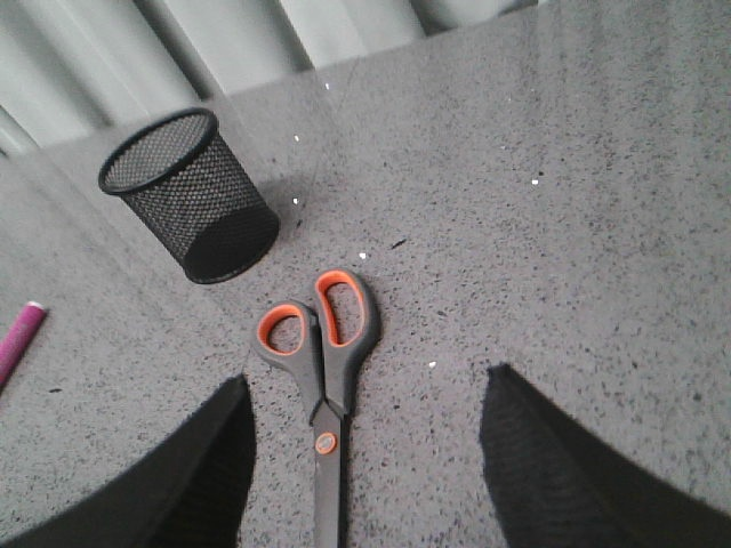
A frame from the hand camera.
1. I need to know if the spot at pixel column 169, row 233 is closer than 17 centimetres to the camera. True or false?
False.
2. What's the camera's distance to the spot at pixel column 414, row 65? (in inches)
21.1
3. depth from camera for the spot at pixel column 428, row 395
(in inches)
11.1
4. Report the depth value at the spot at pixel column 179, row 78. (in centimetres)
68.2
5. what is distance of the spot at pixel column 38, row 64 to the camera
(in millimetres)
687
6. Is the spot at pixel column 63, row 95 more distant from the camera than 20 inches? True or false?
True.
